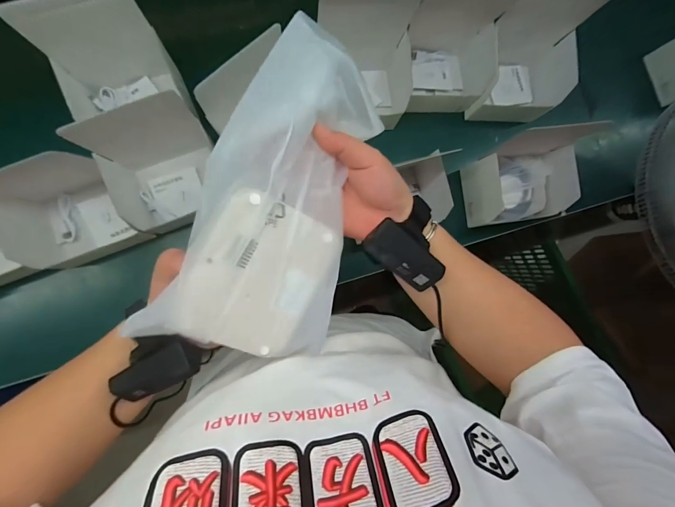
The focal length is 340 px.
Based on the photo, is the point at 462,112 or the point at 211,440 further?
the point at 462,112

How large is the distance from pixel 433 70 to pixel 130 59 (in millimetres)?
518

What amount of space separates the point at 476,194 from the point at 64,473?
0.642 metres

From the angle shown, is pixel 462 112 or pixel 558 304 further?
pixel 558 304

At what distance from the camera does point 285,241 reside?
0.278 metres

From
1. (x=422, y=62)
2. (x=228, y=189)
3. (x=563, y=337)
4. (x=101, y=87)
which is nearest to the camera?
(x=228, y=189)

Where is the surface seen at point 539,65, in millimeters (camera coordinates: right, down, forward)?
(387, -359, 631)

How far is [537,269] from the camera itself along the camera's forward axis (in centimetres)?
113.7

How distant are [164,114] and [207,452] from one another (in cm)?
42.2

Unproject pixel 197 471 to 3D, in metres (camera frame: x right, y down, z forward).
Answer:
(-0.077, 0.121, 0.194)

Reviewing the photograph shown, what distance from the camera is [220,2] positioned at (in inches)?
24.48

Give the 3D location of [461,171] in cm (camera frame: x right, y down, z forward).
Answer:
(23.9, -15.7, 64.1)

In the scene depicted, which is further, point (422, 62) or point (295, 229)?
point (422, 62)

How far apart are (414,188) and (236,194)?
17.36 inches

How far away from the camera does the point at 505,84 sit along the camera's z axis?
0.658m

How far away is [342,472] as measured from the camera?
205 mm

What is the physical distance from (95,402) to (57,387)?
3.1 centimetres

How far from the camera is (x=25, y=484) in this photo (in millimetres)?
271

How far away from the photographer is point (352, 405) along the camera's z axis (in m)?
0.236

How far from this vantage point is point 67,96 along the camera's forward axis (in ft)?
1.562

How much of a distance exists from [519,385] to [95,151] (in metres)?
0.575

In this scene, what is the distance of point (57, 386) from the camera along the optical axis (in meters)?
0.291

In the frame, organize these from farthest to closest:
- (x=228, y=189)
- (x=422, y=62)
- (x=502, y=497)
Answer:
(x=422, y=62) → (x=228, y=189) → (x=502, y=497)
